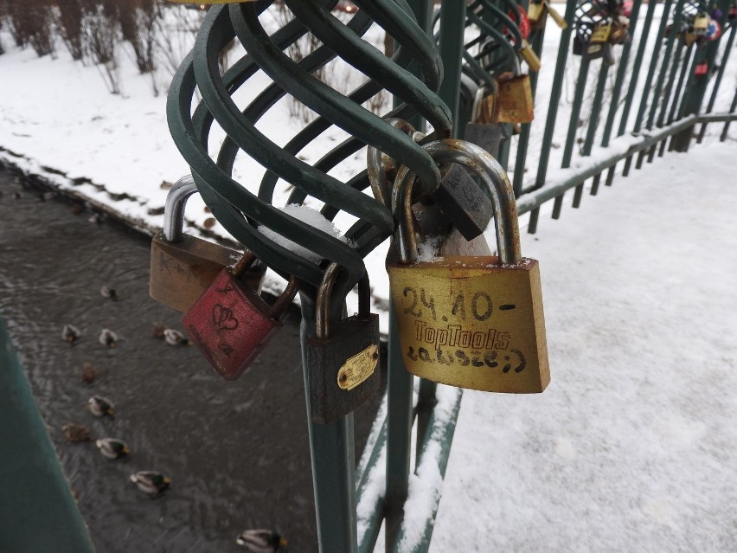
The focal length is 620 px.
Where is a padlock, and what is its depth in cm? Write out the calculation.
Pixel: (470, 295)
Edge pixels: (437, 141), (489, 390)
Size in the image = √((489 − 437)² + (390 − 141)²) = 254 px
Actual size ≈ 10.3 cm
Distance = focal length × actual size / size in the image = 620 × 10.3 / 254 = 25.1 cm
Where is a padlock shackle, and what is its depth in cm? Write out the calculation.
Pixel: (483, 173)
Edge pixels: (392, 192), (515, 202)
Size in the image = √((515 − 392)² + (202 − 192)²) = 123 px
Actual size ≈ 4.7 cm
Distance = focal length × actual size / size in the image = 620 × 4.7 / 123 = 23.7 cm
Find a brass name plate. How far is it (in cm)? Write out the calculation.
Pixel: (358, 368)
Edge pixels: (338, 387), (378, 348)
Size in the image = √((378 − 338)² + (387 − 348)²) = 56 px
Actual size ≈ 2.1 cm
Distance = focal length × actual size / size in the image = 620 × 2.1 / 56 = 23.2 cm
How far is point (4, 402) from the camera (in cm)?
15.7
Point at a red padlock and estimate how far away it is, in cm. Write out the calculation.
Pixel: (234, 320)
Edge pixels: (210, 363), (255, 256)
Size in the image = √((255 − 210)² + (363 − 256)²) = 116 px
Actual size ≈ 4.9 cm
Distance = focal length × actual size / size in the image = 620 × 4.9 / 116 = 26.2 cm
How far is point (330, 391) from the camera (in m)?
0.231
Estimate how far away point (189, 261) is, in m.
0.304
